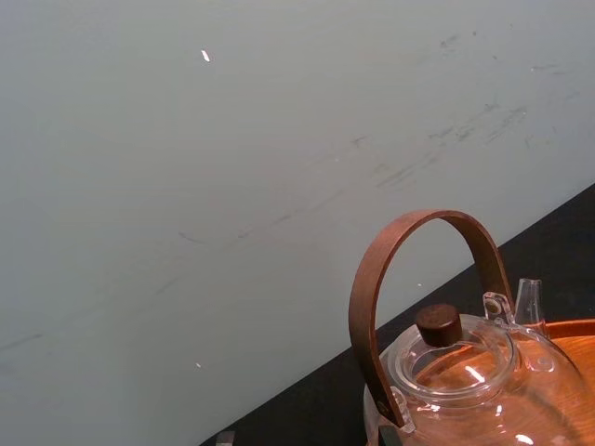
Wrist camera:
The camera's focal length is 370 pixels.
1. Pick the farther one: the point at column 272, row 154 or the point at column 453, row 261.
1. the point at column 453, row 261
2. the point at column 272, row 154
1
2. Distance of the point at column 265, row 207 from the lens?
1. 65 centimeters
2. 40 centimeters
2
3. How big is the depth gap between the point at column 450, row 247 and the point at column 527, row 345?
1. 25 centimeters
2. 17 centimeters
1
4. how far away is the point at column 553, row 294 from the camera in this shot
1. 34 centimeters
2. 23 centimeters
1
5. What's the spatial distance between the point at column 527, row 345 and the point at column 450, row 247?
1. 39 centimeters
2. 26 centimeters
2
